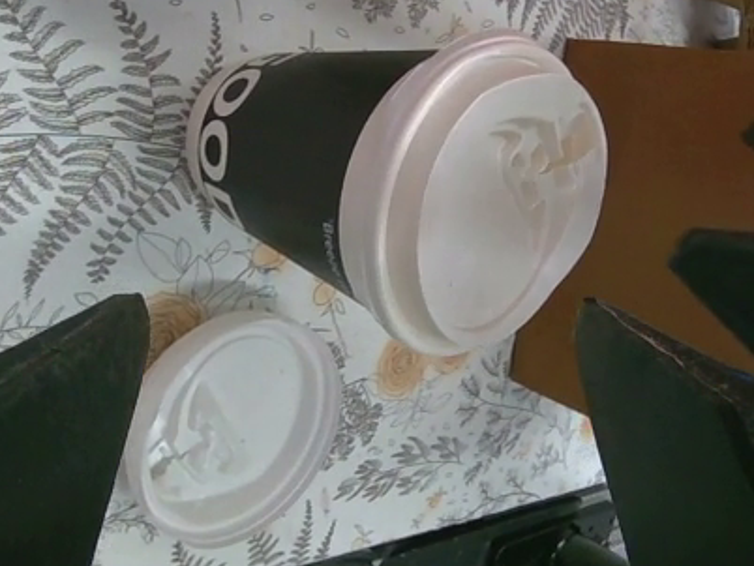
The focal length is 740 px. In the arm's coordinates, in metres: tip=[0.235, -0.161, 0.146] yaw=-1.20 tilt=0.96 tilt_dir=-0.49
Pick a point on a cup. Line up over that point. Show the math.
Cup: at (430, 180)
Where the gripper would land: (68, 197)
Offset right in the picture ≈ 0.035 m
Offset up in the picture ≈ 0.020 m
Picture right, in the arm's axes = (cos(yaw), sin(yaw)) = (cos(-1.20), sin(-1.20)) = (0.362, -0.932)
Picture up, in the arm's axes = (-sin(yaw), cos(yaw)) = (0.932, 0.362)
Move = offset right · picture right + offset up · picture up = 0.035 · (0.362, -0.932) + 0.020 · (0.932, 0.362) = (0.031, -0.025) m
Goal = tip + move = (0.235, -0.161) + (0.031, -0.025) = (0.266, -0.186) m
Length of the move = √(0.031² + (-0.025)²) = 0.040 m
Lined up already (within 0.02 m)? 0.040 ≥ 0.02, so no
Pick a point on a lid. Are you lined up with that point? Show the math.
Lid: at (239, 405)
Where the gripper would land: (68, 197)
Offset right in the picture ≈ 0.051 m
Offset up in the picture ≈ -0.093 m
Picture right, in the arm's axes = (cos(yaw), sin(yaw)) = (cos(-1.20), sin(-1.20)) = (0.362, -0.932)
Picture up, in the arm's axes = (-sin(yaw), cos(yaw)) = (0.932, 0.362)
Move = offset right · picture right + offset up · picture up = 0.051 · (0.362, -0.932) + (-0.093) · (0.932, 0.362) = (-0.068, -0.081) m
Goal = tip + move = (0.235, -0.161) + (-0.068, -0.081) = (0.167, -0.242) m
Length of the move = √((-0.068)² + (-0.081)²) = 0.106 m
Lined up (within 0.02 m)? 0.106 ≥ 0.02, so no
